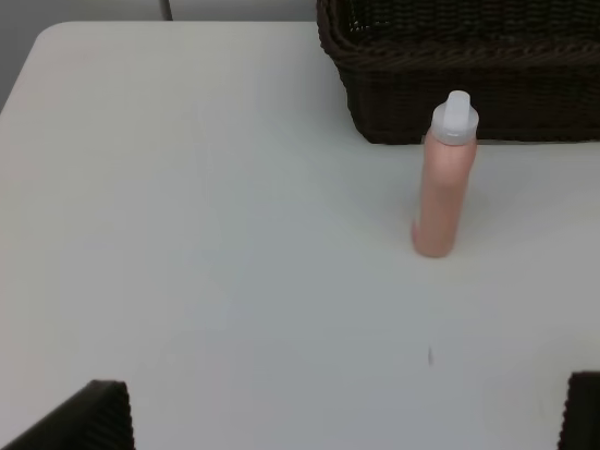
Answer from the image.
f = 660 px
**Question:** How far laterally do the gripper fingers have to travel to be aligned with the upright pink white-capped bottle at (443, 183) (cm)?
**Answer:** right: 7.0

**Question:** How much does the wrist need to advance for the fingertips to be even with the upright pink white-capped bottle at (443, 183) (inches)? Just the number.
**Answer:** 11.4

